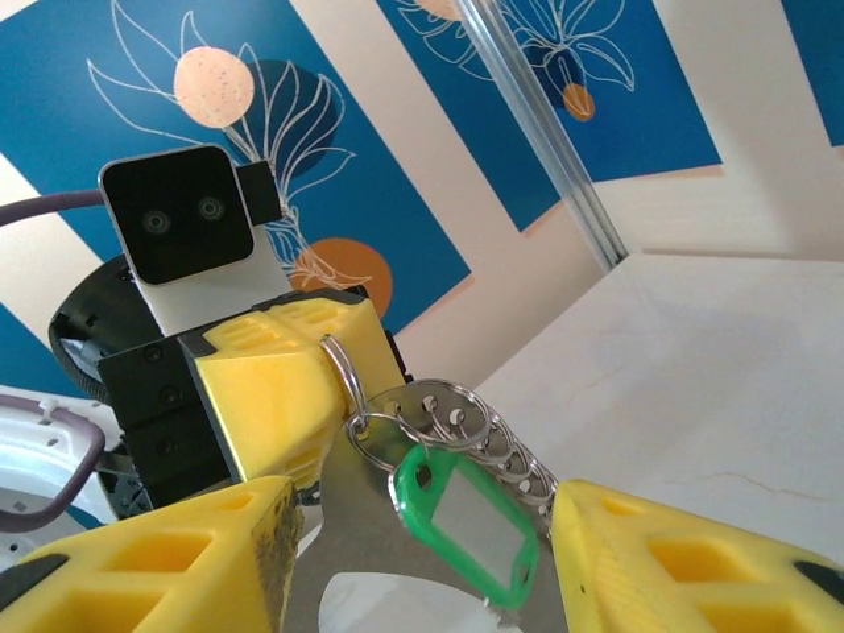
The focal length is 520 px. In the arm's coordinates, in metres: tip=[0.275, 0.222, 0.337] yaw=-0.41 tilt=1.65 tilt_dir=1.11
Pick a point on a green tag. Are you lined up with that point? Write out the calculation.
Green tag: pixel (452, 504)
Going straight down, the gripper lands at: (462, 545)
Error right in the image: about 0.000 m
Error up in the image: about 0.007 m
Image right, in the arm's axes = (cos(yaw), sin(yaw)) = (cos(-0.41), sin(-0.41)) = (0.917, -0.399)
Image up, in the arm's axes = (-sin(yaw), cos(yaw)) = (0.399, 0.917)
Move = error right * image right + error up * image up = 0.000 * (0.917, -0.399) + 0.007 * (0.399, 0.917) = (0.003, 0.006) m
Target = tip + move = (0.275, 0.222) + (0.003, 0.006) = (0.278, 0.228) m
Distance to move = sqrt(0.003^2 + 0.006^2) = 0.007 m
Lined up (within 0.02 m)? 0.007 < 0.02, so yes
